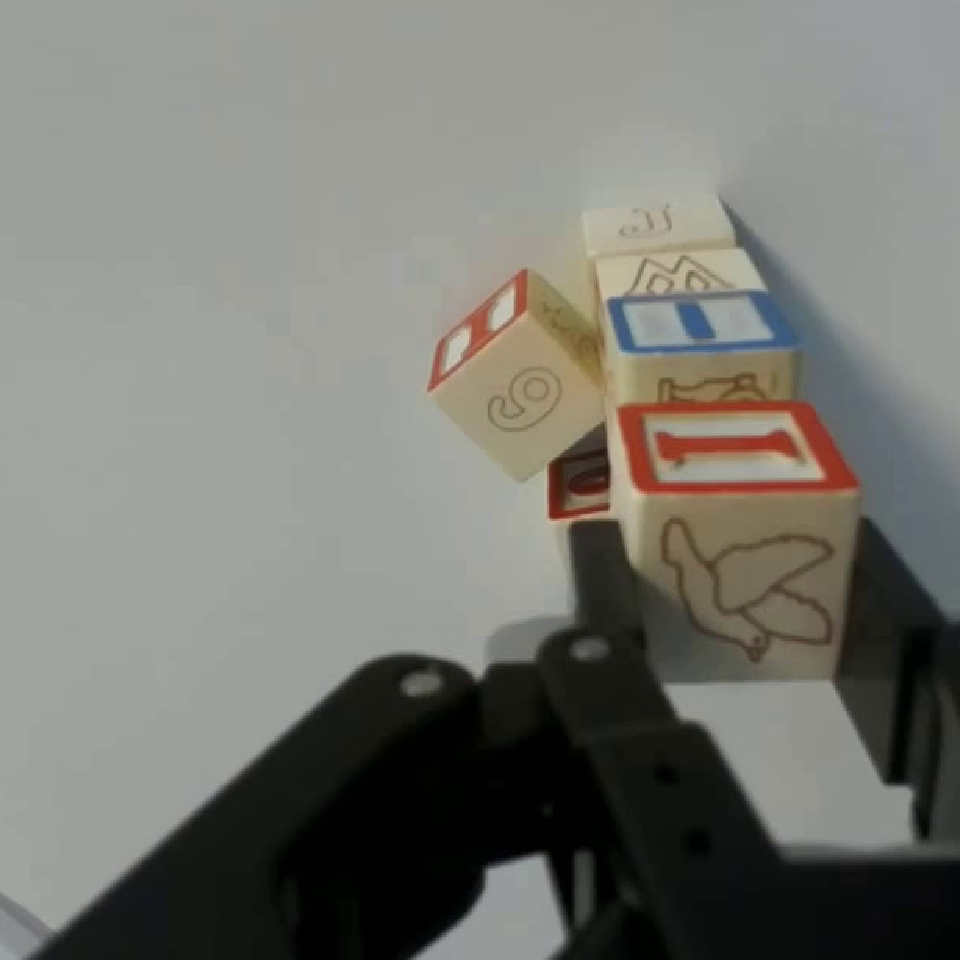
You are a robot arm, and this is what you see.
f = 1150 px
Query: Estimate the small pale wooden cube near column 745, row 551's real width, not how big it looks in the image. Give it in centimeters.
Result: 3.1
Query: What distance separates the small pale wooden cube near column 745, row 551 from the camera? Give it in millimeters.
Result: 154
